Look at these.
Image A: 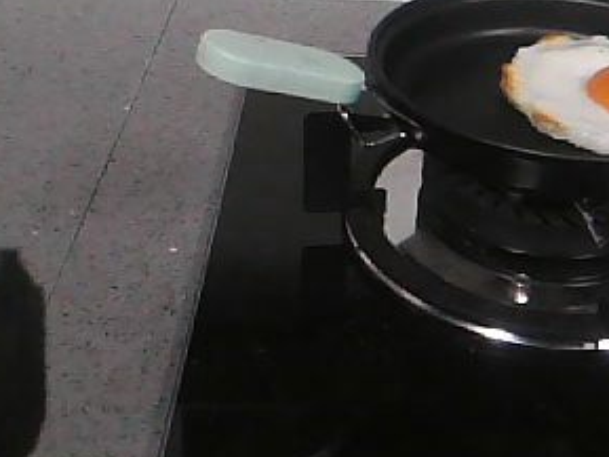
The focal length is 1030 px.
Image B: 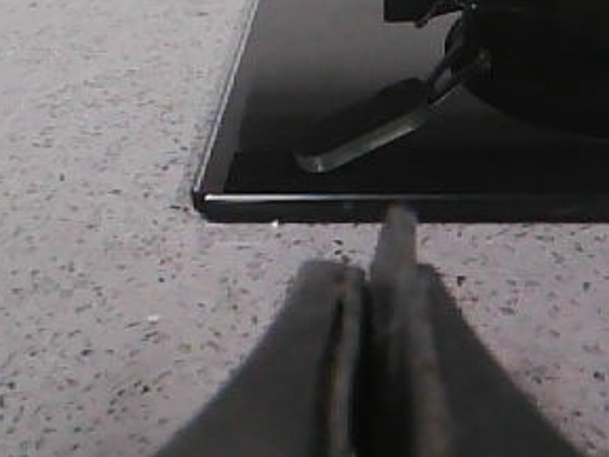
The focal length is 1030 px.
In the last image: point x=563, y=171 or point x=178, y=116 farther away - Point x=178, y=116.
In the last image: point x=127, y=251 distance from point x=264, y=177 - 3.8 cm.
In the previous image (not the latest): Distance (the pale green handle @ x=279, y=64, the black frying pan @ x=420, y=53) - 12.1 cm.
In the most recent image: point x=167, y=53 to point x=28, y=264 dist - 10.6 cm.
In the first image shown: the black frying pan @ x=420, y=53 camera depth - 46.9 cm.
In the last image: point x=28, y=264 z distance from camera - 23.8 cm.
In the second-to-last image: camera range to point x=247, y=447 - 36.8 cm.
